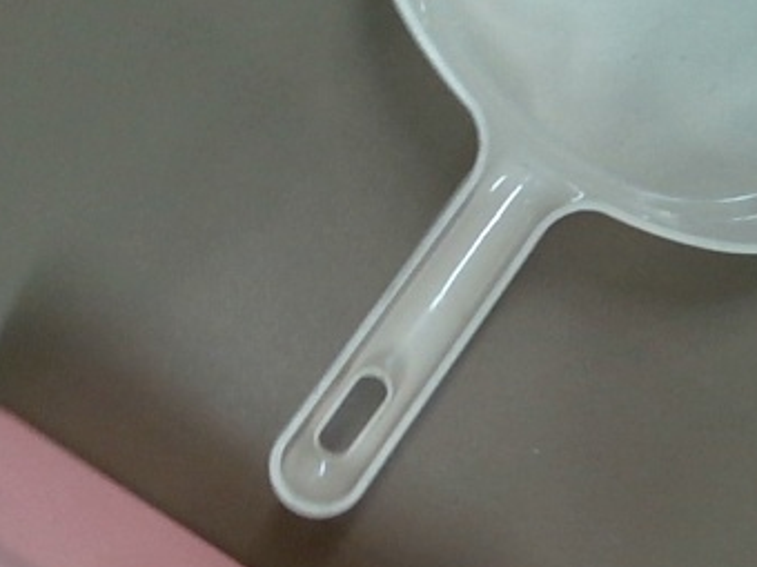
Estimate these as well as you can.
Prompt: Before I go further, how long is the handle at (330,452)? Answer in a sentence.
Response: Taking its longest dimension, the handle at (330,452) measures about 12.9 cm.

Prompt: For my lab report, what is the width of the handle at (330,452)? Answer in a sentence.
Response: Edge to edge, the handle at (330,452) spans 3.0 cm.

Prompt: Find the distance between the handle at (330,452) and the camera. Answer in a sentence.
Response: In camera coordinates, the handle at (330,452) has a depth of 27.9 cm.

